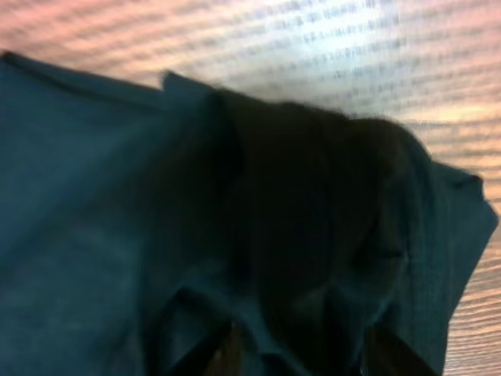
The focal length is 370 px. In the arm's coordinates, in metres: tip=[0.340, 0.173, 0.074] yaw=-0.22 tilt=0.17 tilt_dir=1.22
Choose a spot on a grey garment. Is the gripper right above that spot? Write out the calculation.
Grey garment: at (187, 206)
Where the gripper would land: (298, 272)
Error right in the image: about -0.046 m
Error up in the image: about 0.017 m
Image right, in the arm's axes = (cos(yaw), sin(yaw)) = (cos(-0.22), sin(-0.22)) = (0.976, -0.218)
Image up, in the arm's axes = (-sin(yaw), cos(yaw)) = (0.218, 0.976)
Move = error right * image right + error up * image up = -0.046 * (0.976, -0.218) + 0.017 * (0.218, 0.976) = (-0.041, 0.027) m
New position = tip + move = (0.340, 0.173) + (-0.041, 0.027) = (0.299, 0.200) m
Length of the move = sqrt((-0.041)^2 + 0.027^2) = 0.049 m
Lined up (within 0.02 m)? 0.049 >= 0.02, so no
